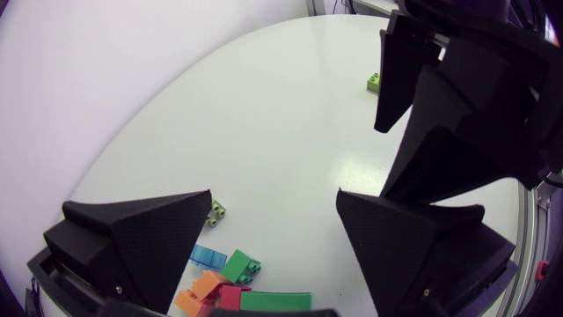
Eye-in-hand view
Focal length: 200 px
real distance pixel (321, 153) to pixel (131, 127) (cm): 49
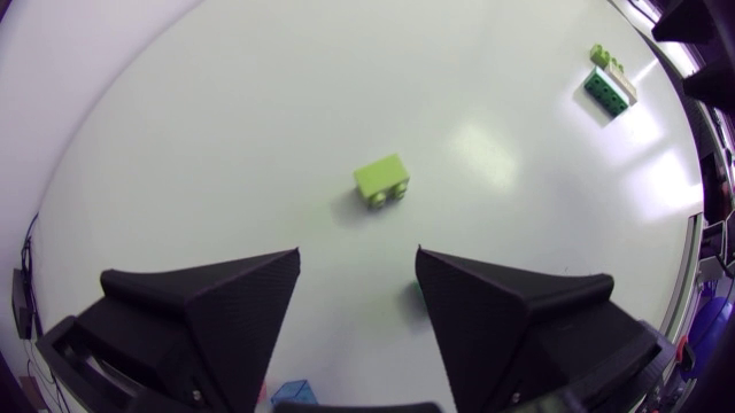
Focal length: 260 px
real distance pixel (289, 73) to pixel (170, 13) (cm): 34
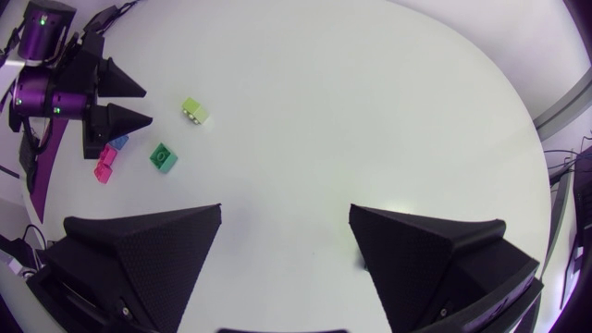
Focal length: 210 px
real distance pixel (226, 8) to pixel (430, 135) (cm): 52
